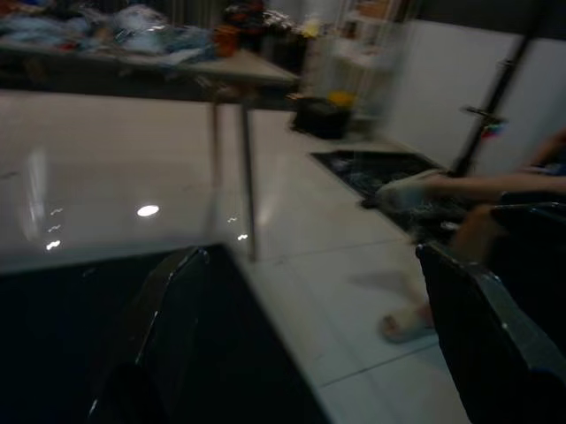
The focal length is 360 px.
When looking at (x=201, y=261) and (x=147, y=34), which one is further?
(x=147, y=34)

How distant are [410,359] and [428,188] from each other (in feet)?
1.769

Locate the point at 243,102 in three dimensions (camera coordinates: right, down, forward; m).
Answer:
(-0.135, -0.343, 1.155)

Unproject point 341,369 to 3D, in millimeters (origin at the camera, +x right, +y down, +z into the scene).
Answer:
(158, 455, 1018)

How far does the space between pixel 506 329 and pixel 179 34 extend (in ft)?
4.633

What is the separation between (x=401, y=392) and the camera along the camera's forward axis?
3.238 feet

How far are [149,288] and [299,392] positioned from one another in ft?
3.129

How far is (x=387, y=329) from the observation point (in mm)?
1173

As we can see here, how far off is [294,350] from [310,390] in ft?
0.434

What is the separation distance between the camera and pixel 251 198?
127.4cm

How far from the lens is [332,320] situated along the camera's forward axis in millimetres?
1184

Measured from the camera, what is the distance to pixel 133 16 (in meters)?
1.168

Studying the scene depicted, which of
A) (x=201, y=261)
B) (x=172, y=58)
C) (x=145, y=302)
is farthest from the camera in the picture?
(x=172, y=58)

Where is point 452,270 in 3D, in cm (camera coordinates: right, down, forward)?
(4.3, 1.6, 9.2)

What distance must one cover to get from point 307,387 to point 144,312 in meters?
0.976

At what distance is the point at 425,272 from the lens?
0.110 metres

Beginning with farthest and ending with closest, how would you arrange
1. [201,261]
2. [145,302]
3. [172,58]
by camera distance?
[172,58] > [201,261] > [145,302]

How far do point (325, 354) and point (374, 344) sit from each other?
0.178 m

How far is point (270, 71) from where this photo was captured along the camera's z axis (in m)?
1.125

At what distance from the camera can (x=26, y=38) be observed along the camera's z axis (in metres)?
0.896

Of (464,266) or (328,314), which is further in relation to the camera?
(328,314)

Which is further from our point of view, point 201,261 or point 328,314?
point 328,314

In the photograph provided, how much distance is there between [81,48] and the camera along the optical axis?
92.0cm
